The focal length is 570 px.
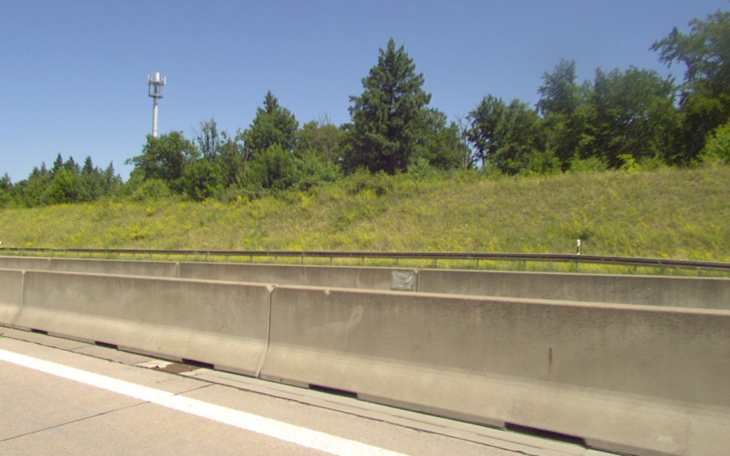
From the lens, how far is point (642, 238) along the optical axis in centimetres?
2701

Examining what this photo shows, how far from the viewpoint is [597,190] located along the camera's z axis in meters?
32.4

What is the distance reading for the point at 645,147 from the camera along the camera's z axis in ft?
225

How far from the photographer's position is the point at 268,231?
1629 inches

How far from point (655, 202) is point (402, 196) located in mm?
14711

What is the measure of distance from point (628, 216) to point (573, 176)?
5.19 metres

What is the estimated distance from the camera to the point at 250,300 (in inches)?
253

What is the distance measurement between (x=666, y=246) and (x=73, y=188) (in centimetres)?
6514

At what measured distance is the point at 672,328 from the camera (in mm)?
4282

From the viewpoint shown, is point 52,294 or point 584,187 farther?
point 584,187

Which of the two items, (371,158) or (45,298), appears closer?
(45,298)

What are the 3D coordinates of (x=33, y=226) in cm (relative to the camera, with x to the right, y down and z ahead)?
(-3861, -14, 6212)

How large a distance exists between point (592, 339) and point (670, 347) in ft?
1.59

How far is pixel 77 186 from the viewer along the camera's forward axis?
68142mm

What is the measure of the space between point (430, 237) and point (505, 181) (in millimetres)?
7330

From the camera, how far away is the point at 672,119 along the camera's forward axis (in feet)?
239

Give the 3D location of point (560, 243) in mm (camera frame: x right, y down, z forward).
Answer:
(9194, 763, 28666)

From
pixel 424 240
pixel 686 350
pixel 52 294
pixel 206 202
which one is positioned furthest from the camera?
pixel 206 202

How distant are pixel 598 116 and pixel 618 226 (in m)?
45.9

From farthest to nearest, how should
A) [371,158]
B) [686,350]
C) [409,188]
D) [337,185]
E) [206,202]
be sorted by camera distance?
[371,158], [206,202], [337,185], [409,188], [686,350]

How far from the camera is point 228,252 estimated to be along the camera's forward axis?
40.4 meters

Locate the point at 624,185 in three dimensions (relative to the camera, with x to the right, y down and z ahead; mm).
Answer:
(13402, -2145, 31924)

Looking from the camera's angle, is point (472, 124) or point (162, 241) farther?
point (472, 124)
